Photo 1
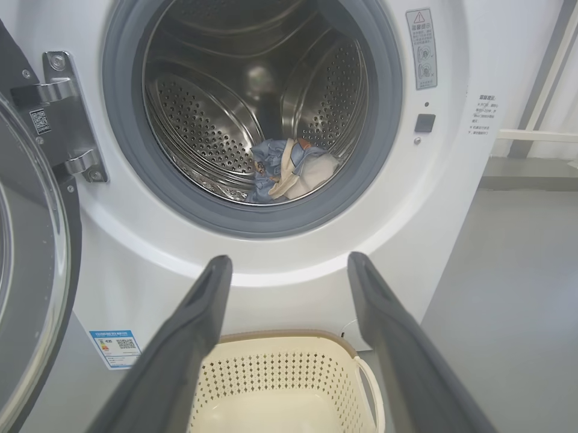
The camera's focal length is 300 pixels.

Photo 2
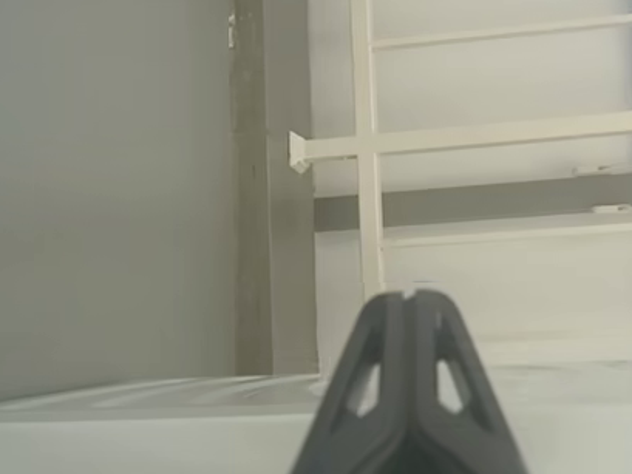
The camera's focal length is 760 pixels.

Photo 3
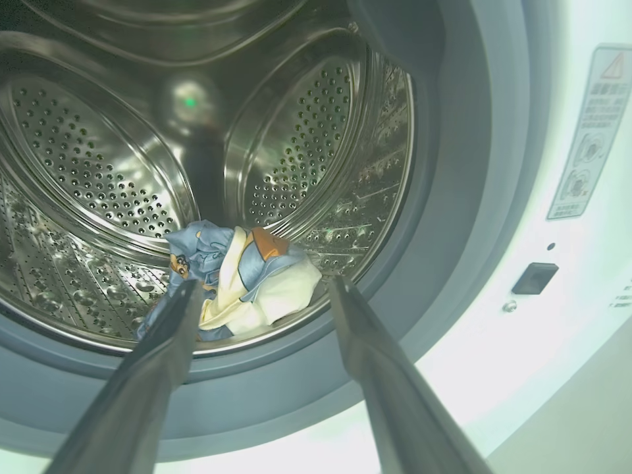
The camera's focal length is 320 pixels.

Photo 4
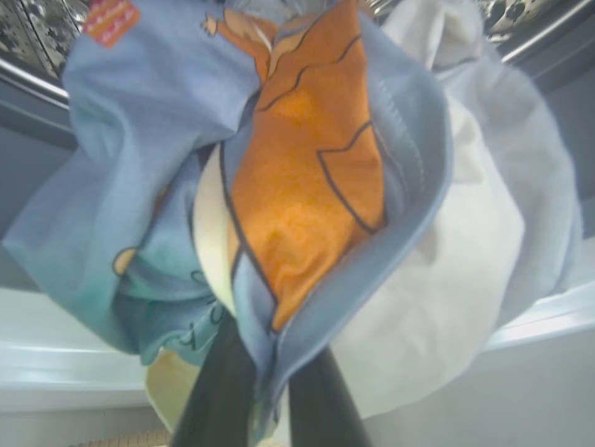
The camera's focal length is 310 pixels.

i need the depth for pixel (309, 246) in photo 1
About 429 mm.
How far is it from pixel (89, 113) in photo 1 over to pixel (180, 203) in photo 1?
I'd say 133 mm.
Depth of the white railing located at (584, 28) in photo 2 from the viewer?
Looks like 1177 mm.
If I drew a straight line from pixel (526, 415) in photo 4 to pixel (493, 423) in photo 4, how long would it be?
Best guess: 63 mm.
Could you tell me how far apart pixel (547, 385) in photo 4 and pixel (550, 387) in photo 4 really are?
6 mm
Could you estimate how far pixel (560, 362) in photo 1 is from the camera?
It's about 552 mm away.
